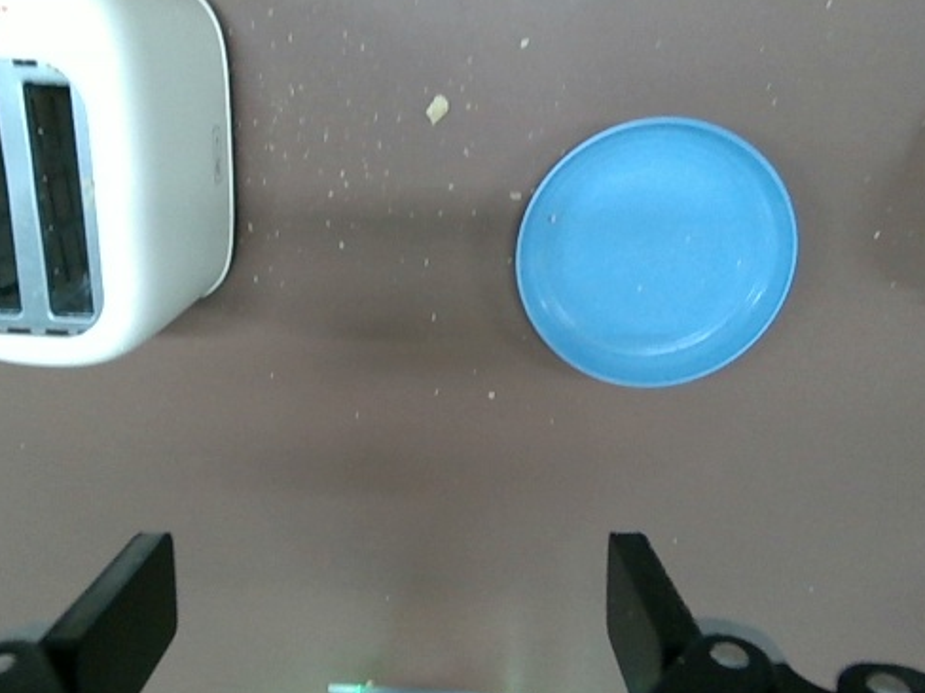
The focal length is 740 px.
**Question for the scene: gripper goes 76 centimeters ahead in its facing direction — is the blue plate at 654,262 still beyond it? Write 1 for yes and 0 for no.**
0

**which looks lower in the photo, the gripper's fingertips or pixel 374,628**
In the photo, pixel 374,628 appears lower than the gripper's fingertips.

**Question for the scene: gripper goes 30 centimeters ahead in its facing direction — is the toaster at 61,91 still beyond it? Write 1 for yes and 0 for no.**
0

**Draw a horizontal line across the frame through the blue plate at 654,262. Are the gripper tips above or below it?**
In the frame, the gripper tips are below the blue plate at 654,262.

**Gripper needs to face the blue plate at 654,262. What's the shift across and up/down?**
Correction is 16.8 centimeters right and 3.6 centimeters up.

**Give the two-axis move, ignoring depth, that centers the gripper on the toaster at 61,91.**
The move is 20.0 centimeters left and 14.0 centimeters up.

